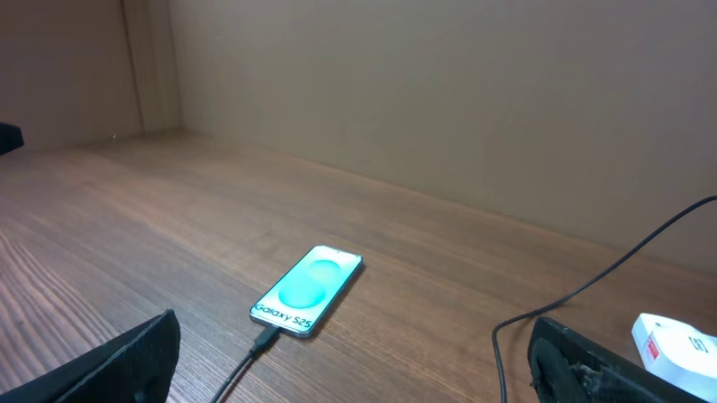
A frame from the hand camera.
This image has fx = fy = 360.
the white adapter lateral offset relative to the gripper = 27.9 centimeters right
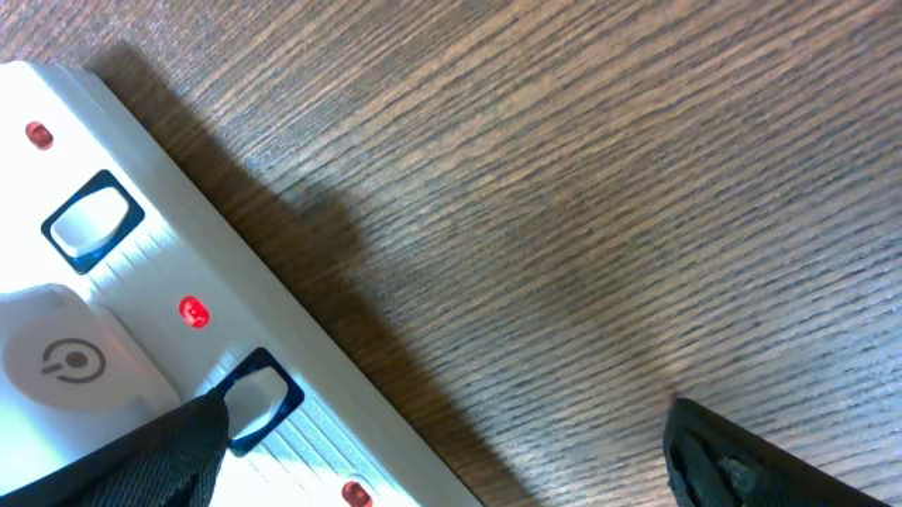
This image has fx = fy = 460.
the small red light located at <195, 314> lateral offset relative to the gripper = 5.4 centimeters left
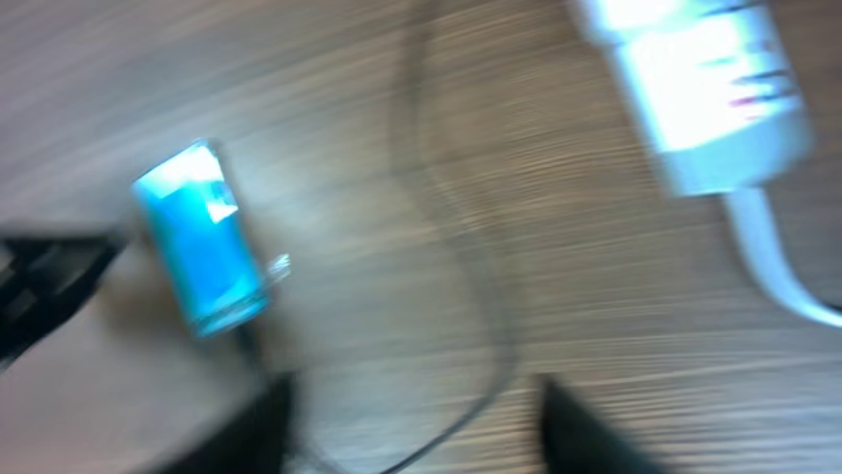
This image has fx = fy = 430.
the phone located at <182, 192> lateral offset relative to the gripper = 18.9 centimeters left
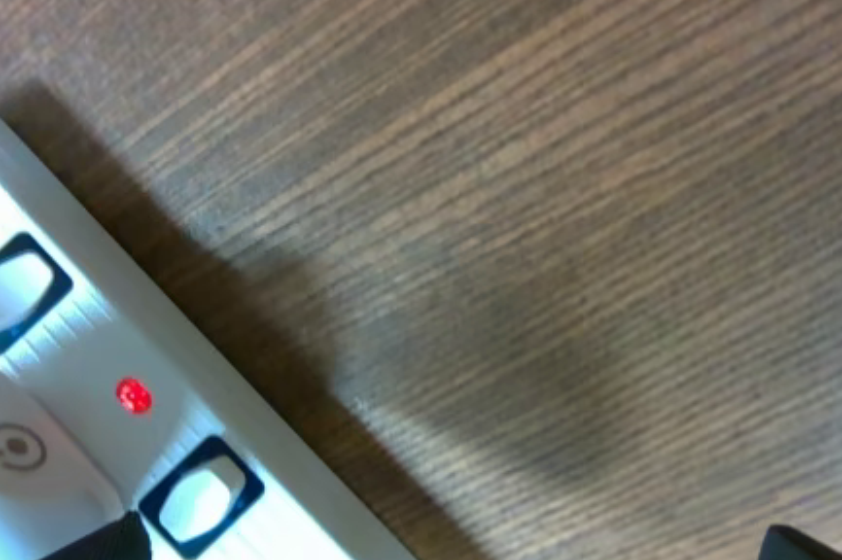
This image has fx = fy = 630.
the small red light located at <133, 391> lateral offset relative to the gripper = 6.0 centimeters left
